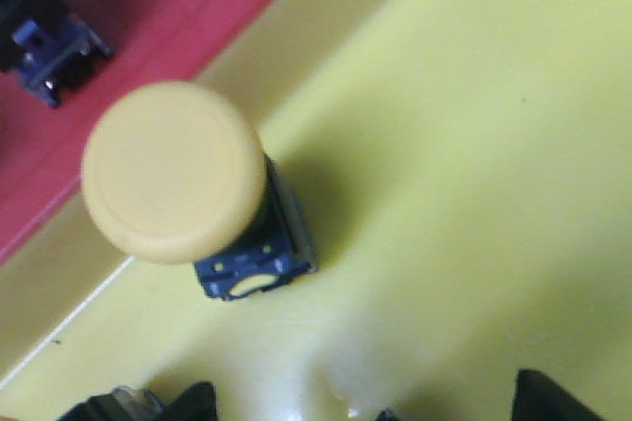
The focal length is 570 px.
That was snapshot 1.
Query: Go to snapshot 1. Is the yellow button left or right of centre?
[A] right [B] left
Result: B
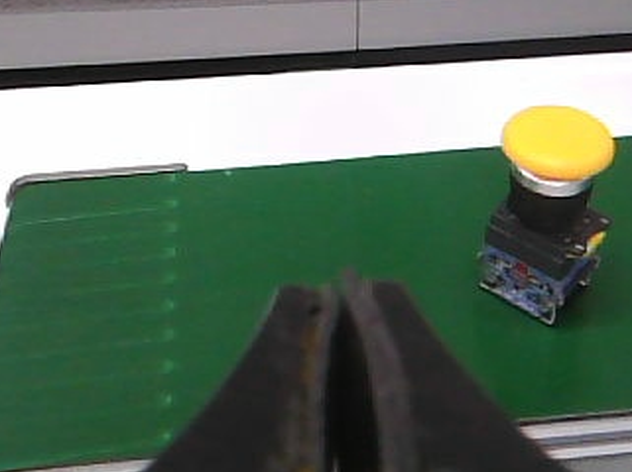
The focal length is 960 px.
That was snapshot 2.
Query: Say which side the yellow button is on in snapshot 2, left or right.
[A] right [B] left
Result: A
